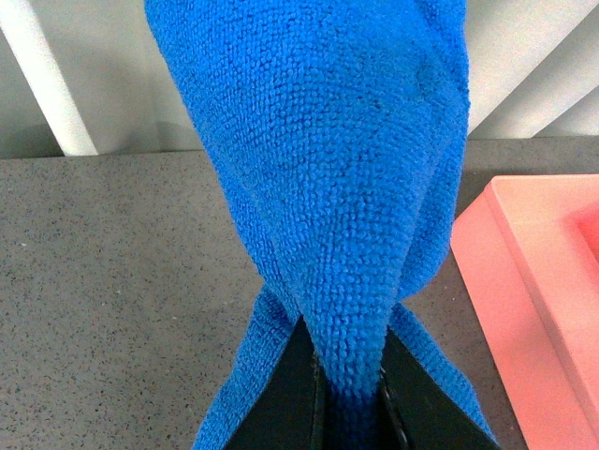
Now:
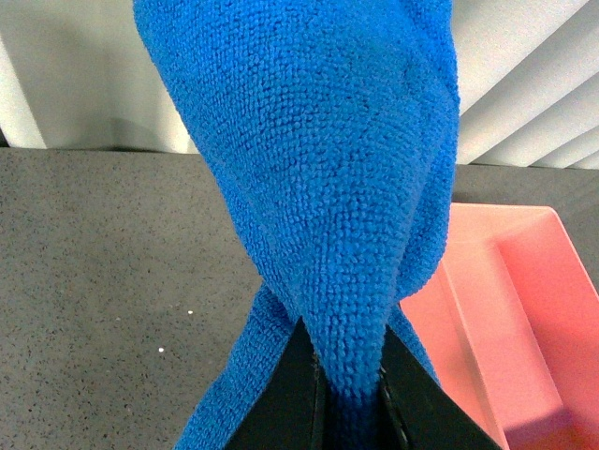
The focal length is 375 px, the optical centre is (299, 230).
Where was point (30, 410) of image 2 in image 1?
[96, 410]
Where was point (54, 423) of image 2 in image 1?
[120, 423]
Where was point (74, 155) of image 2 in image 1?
[123, 159]
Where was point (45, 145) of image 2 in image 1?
[96, 152]
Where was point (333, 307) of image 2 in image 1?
moved
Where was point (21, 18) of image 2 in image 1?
[65, 20]
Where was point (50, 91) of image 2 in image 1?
[96, 95]
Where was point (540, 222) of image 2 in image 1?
out of view
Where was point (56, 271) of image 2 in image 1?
[113, 272]
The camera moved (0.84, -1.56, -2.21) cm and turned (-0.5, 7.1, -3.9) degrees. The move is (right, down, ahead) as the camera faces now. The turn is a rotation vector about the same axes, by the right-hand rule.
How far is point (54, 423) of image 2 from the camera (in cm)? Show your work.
Same point in image 1: (120, 423)
Lens distortion: small
Corrected for the turn = (120, 423) rotated by (0.5, -7.1, 3.9) degrees = (46, 418)
Parallax in x = 46 - 54 = -8 px, too small to triangulate
Depth by eye ≈ 30.7 cm
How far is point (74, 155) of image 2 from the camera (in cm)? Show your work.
Same point in image 1: (123, 159)
Lens distortion: small
Corrected for the turn = (123, 159) rotated by (0.5, -7.1, 3.9) degrees = (68, 136)
Parallax in y = 136 - 155 = -19 px
Pixels from centre = 136 - 230 = -94 px
Depth = (focal length · move down - pixels from centre · move ahead) / parallax = (375 · (-1.56) - (-94) · (-2.21)) / (-19) = (-585 - 207.74) / (-19) = -792.74 / (-19) = 41.7 cm
